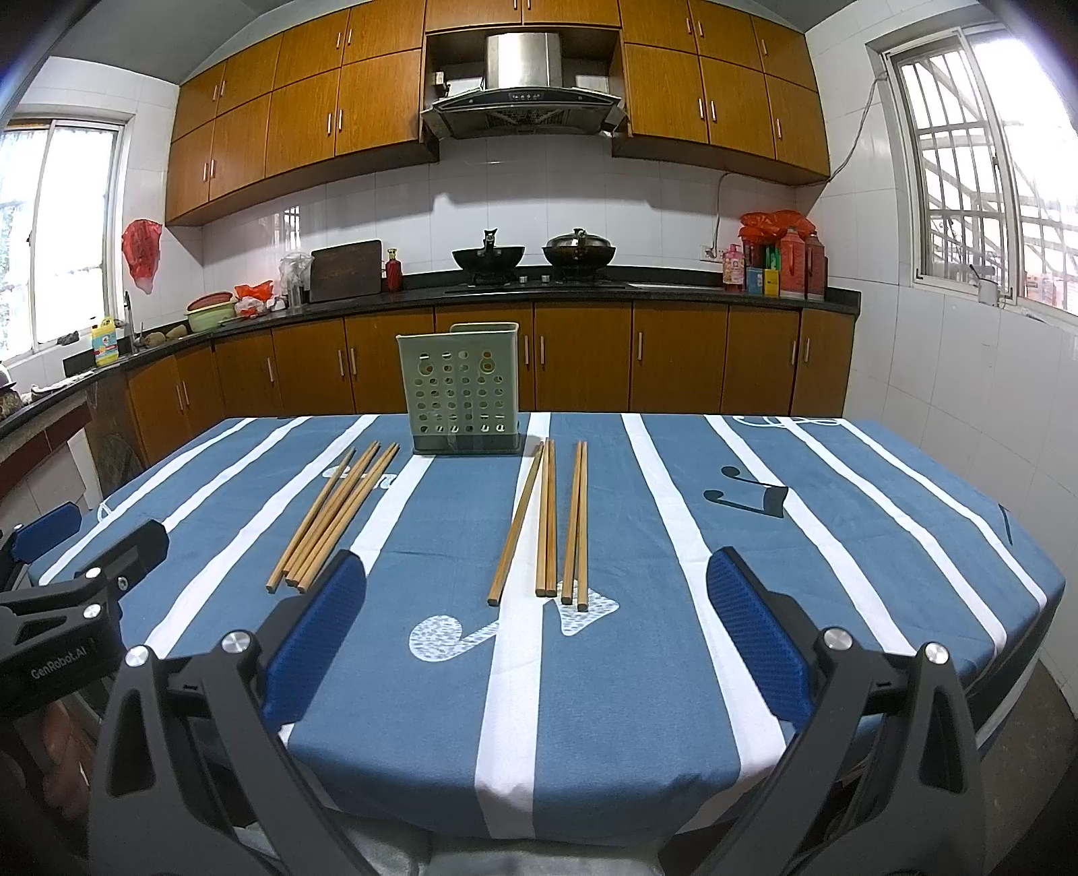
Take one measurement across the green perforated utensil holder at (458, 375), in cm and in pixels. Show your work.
Actual size ≈ 13.0 cm
Edge pixels: (405, 389), (517, 387)
Size in pixels = √((517 − 405)² + (389 − 387)²) = 112 px
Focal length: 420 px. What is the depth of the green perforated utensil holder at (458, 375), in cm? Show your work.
Depth = focal length × actual size ÷ size in pixels = 420 × 13.0 ÷ 112 = 48.8 cm
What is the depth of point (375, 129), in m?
1.353
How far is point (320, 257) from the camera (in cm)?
184.9
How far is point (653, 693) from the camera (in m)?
0.192
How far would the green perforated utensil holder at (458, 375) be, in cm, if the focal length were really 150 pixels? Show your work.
Depth = focal length × actual size ÷ size in pixels = 150 × 13.0 ÷ 112 = 17.4 cm
